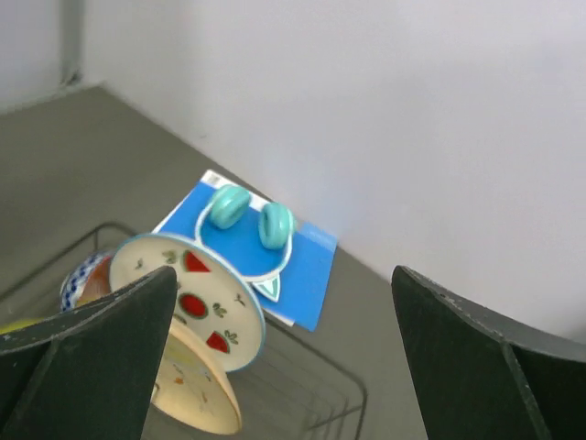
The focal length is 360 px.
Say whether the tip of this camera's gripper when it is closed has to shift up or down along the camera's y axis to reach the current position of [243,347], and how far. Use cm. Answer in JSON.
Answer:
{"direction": "down", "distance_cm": 12.6}

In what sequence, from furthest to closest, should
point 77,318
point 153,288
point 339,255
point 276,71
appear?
point 339,255 > point 276,71 > point 153,288 > point 77,318

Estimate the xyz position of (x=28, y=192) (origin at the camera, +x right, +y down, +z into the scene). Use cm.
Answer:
(-40.7, -4.6, 54.6)

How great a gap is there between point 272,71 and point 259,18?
88 mm

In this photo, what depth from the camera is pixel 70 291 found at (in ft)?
1.23

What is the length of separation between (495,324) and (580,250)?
68.6cm

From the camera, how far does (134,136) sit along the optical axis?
2.400ft

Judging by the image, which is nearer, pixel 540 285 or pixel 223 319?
pixel 223 319

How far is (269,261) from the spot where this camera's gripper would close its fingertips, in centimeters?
52.8

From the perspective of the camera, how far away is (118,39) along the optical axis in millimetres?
762

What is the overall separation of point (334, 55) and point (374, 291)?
18.45 inches

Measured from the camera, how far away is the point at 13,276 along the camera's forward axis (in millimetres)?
462

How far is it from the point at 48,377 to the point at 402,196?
26.56 inches

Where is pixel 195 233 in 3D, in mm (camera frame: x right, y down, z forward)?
(-171, 18, 630)

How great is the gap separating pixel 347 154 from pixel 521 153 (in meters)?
0.29

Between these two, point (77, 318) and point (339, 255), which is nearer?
point (77, 318)

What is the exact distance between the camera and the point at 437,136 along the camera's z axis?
60.5cm

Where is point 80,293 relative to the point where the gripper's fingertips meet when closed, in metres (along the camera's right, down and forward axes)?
(-0.218, 0.053, 0.221)

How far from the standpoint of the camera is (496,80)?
1.741 ft

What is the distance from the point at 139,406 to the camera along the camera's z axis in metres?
0.11

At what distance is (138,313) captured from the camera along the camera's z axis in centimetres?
11.0

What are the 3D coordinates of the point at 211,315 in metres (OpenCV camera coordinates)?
(-0.097, 0.111, 0.429)

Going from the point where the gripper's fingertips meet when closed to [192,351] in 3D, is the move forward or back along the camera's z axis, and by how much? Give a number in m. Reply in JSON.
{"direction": "forward", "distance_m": 0.165}

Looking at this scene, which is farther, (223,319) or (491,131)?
(491,131)

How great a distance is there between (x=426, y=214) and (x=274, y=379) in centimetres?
40.8

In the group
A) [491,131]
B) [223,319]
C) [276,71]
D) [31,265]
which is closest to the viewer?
[223,319]

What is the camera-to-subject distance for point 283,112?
0.70 m
